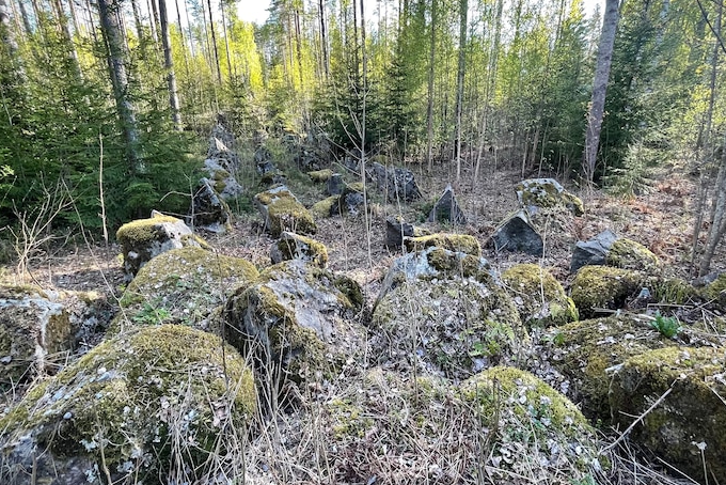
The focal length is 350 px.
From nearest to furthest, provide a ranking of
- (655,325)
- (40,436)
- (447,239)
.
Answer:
(40,436) < (655,325) < (447,239)

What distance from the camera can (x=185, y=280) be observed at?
346 cm

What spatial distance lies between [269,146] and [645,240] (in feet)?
33.6

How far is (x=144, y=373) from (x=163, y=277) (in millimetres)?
1569

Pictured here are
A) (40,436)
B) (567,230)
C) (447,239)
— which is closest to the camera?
(40,436)

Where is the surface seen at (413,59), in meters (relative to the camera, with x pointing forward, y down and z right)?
(11.14, -5.98, 1.68)

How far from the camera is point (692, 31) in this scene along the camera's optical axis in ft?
21.5

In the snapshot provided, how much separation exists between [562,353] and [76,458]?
10.2 ft

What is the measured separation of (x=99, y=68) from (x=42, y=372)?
551 cm

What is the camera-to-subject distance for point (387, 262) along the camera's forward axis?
198 inches

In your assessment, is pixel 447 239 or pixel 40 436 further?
pixel 447 239

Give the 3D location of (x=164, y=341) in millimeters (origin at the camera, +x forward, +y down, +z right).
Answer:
(2260, 611, -1228)

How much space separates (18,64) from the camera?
5.68 meters

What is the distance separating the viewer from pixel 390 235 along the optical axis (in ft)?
18.8

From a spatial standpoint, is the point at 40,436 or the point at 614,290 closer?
the point at 40,436

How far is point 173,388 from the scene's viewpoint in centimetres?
208

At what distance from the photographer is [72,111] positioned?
6076 mm

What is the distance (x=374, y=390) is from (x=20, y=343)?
2.73 meters

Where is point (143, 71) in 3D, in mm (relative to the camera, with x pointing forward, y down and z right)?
(7156, -3464, -4393)

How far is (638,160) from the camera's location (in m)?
7.20

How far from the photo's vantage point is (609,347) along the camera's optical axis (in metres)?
2.43

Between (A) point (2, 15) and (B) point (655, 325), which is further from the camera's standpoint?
(A) point (2, 15)

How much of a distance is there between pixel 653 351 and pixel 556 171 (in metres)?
8.98
